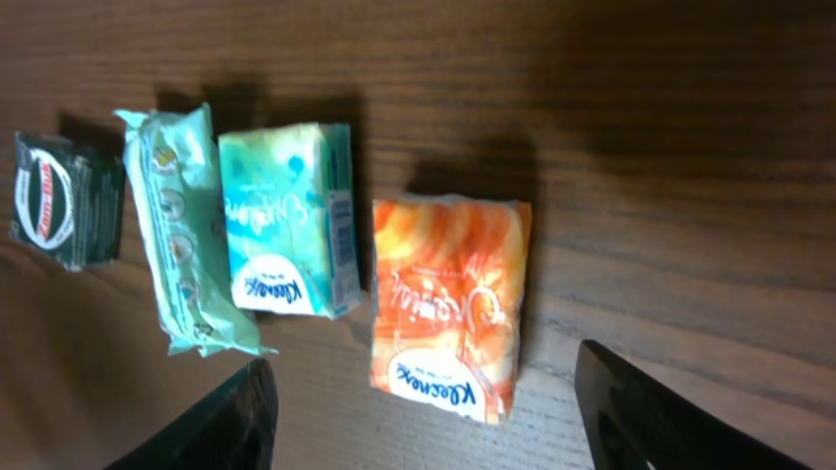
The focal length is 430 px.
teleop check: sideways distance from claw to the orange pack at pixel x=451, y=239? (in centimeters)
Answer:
Right: 1.1 centimeters.
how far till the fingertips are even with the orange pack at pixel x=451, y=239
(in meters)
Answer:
0.049 meters.
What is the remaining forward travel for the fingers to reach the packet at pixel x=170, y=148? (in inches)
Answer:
3.7 inches.
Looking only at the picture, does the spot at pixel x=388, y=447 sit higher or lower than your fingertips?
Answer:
Lower.
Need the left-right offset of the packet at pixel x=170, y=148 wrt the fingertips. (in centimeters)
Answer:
Left: 9.7 centimeters.
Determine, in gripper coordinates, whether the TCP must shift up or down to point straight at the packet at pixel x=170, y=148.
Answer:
Up.
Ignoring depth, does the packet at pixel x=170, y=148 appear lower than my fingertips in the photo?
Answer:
No.
